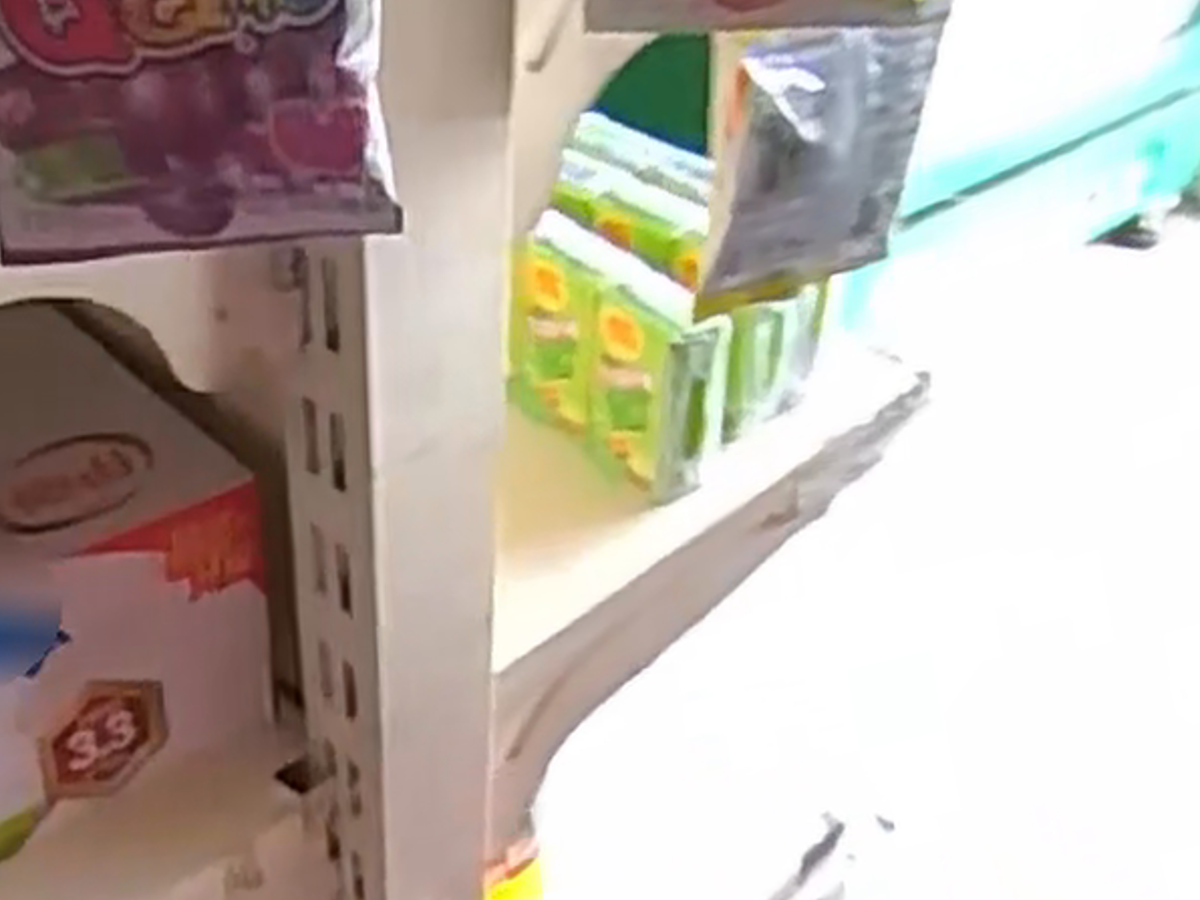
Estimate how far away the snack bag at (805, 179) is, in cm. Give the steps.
Endpoints: (796, 31), (796, 292)
Actual size ~ 8.9 cm
Size in the image = 292 - 31 = 261 px
Focal length ~ 1560 px
Distance from the camera = focal length * actual size / size in the image = 1560 * 8.9 / 261 = 53.2 cm
